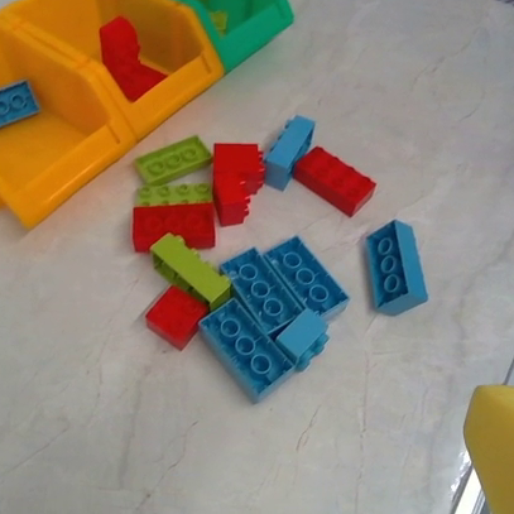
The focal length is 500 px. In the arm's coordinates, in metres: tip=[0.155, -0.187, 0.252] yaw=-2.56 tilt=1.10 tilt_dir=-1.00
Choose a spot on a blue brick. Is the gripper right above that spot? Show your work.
Blue brick: at (1, 109)
Spot straight below the gripper: below the image
Gap right in the image ≈ -0.196 m
Gap up in the image ≈ 0.341 m
Image right, in the arm's axes = (cos(yaw), sin(yaw)) = (cos(-2.56), sin(-2.56)) = (-0.836, -0.549)
Image up, in the arm's axes = (-sin(yaw), cos(yaw)) = (0.549, -0.836)
Move = gap right × image right + gap up × image up = -0.196 × (-0.836, -0.549) + 0.341 × (0.549, -0.836) = (0.351, -0.177) m
Target = tip + move = (0.155, -0.187) + (0.351, -0.177) = (0.506, -0.364) m
Length of the move = √(0.351² + (-0.177)²) = 0.393 m
Lined up (within 0.02 m)? 0.393 ≥ 0.02, so no
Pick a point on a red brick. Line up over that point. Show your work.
Red brick: at (126, 53)
Spot straight below the gripper: below the image
Gap right in the image ≈ -0.077 m
Gap up in the image ≈ 0.380 m
Image right, in the arm's axes = (cos(yaw), sin(yaw)) = (cos(-2.56), sin(-2.56)) = (-0.836, -0.549)
Image up, in the arm's axes = (-sin(yaw), cos(yaw)) = (0.549, -0.836)
Move = gap right × image right + gap up × image up = -0.077 × (-0.836, -0.549) + 0.380 × (0.549, -0.836) = (0.273, -0.275) m
Target = tip + move = (0.155, -0.187) + (0.273, -0.275) = (0.428, -0.462) m
Length of the move = √(0.273² + (-0.275)²) = 0.387 m
Lined up already (within 0.02 m)? 0.387 ≥ 0.02, so no
